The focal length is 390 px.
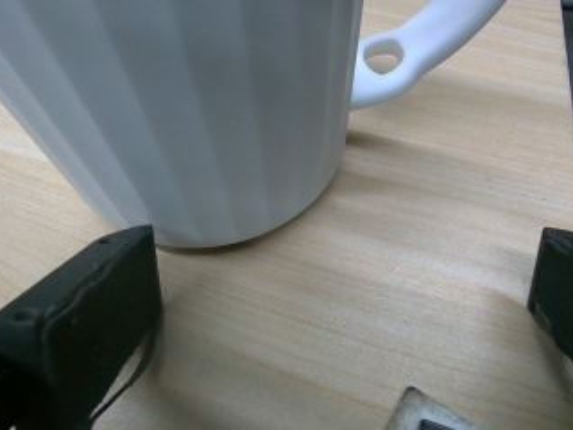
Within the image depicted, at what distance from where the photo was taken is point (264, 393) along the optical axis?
88 millimetres

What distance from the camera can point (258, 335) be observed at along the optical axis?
0.095 meters

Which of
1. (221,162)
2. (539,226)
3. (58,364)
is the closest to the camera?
(58,364)

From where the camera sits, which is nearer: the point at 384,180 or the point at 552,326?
the point at 552,326

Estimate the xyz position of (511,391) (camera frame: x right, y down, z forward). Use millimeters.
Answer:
(51, 40, 84)

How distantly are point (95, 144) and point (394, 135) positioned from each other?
0.094 meters

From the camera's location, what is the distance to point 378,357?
0.091m

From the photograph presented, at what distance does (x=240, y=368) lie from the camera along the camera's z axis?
9.1 centimetres

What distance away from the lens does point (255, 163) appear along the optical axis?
8.2 centimetres

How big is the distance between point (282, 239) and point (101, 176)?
4.9cm

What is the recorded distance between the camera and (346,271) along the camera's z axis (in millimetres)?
104

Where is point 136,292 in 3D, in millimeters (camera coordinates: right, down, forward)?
(-29, 15, 77)

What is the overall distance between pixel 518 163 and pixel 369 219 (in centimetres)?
5.5

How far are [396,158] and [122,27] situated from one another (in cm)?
9.3

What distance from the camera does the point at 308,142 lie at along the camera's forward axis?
8.8 centimetres

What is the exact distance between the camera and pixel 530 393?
84 millimetres

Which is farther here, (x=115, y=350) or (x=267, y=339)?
(x=267, y=339)

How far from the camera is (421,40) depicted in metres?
0.103

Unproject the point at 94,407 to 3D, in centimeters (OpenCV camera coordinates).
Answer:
(-3.1, 3.2, 6.5)

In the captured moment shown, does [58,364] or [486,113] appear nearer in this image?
[58,364]

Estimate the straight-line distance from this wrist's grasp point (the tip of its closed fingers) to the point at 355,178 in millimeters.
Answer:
21

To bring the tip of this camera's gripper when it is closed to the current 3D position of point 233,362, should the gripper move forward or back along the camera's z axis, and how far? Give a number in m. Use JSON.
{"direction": "back", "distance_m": 0.020}

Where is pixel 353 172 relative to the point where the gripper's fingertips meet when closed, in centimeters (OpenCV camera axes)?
(0.6, -2.0, 1.1)

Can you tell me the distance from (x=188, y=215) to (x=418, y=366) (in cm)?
6.2

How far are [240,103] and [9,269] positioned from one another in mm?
86

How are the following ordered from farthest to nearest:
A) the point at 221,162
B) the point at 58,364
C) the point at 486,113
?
1. the point at 486,113
2. the point at 221,162
3. the point at 58,364

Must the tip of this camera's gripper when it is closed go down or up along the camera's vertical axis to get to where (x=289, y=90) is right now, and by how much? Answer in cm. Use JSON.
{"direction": "up", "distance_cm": 2.9}
